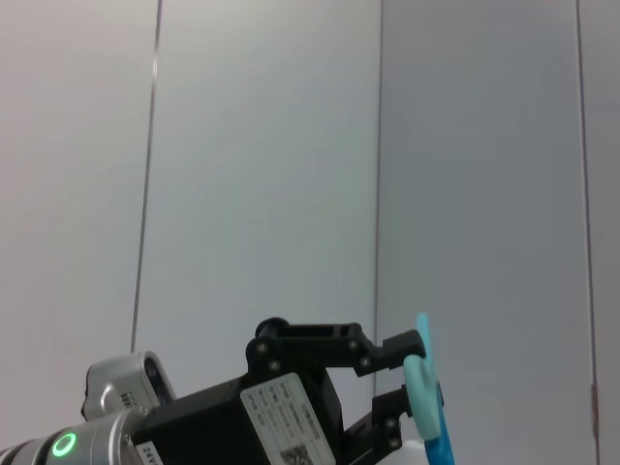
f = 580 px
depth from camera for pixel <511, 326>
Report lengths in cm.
Approximately 64.4 centimeters
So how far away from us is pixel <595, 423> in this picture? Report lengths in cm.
Approximately 53.4 centimeters
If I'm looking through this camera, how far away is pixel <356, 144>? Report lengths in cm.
Approximately 94.0 centimeters
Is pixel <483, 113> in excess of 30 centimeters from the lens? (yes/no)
Yes
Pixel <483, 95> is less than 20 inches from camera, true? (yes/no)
No
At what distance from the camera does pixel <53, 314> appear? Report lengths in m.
Approximately 0.704 meters
